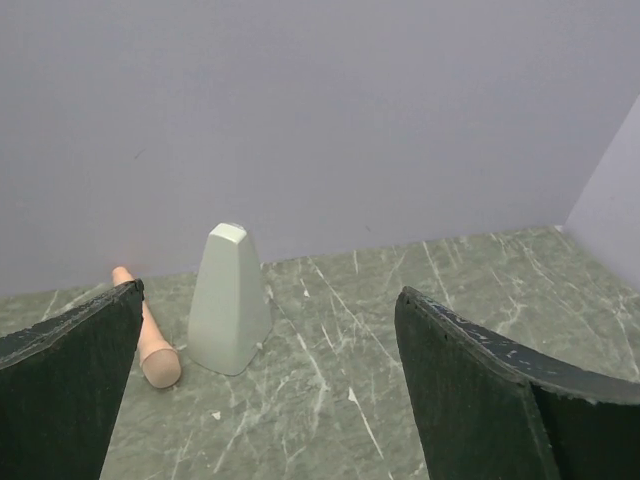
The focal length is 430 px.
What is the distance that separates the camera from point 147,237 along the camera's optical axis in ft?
2.16

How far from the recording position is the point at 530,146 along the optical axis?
820 millimetres

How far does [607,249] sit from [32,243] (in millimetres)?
1053

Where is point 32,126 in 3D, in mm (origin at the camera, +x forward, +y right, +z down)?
(507, -358, -141)

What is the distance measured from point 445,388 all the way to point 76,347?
0.09 metres

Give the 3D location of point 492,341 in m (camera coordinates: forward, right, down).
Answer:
(0.099, 0.038, 0.023)

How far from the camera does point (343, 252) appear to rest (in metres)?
0.81

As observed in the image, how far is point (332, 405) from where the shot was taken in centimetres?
55.9

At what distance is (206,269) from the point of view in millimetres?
515

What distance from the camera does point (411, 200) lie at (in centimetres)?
80.1

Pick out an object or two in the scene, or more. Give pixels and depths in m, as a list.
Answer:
- pale grey wedge-shaped block [229,301]: 0.519 m
- peach-coloured wooden rod [152,345]: 0.538 m

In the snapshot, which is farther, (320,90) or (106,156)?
(320,90)

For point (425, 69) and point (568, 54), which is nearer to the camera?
point (425, 69)

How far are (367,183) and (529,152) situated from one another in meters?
0.33

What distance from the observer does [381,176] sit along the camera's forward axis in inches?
29.29

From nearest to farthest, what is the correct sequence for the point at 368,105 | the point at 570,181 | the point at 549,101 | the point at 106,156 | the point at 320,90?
the point at 106,156 < the point at 320,90 < the point at 368,105 < the point at 549,101 < the point at 570,181

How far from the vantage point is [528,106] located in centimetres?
76.1

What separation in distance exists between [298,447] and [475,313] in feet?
1.25
